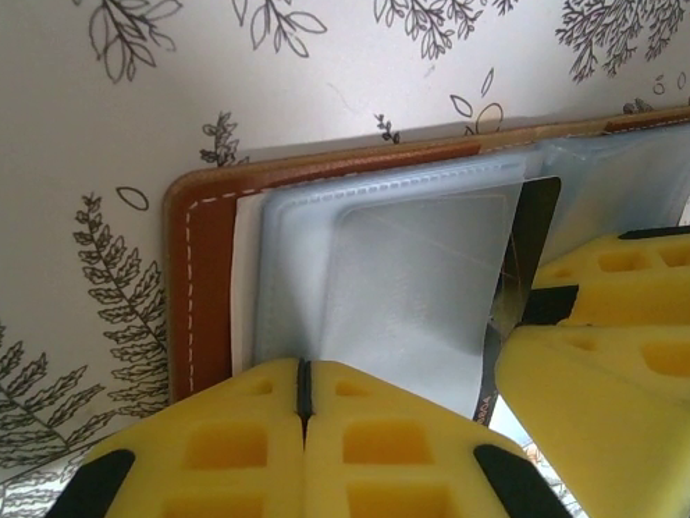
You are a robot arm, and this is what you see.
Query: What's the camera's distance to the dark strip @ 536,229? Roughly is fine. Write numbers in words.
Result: Four inches
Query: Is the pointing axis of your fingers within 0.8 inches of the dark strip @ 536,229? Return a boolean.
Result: False
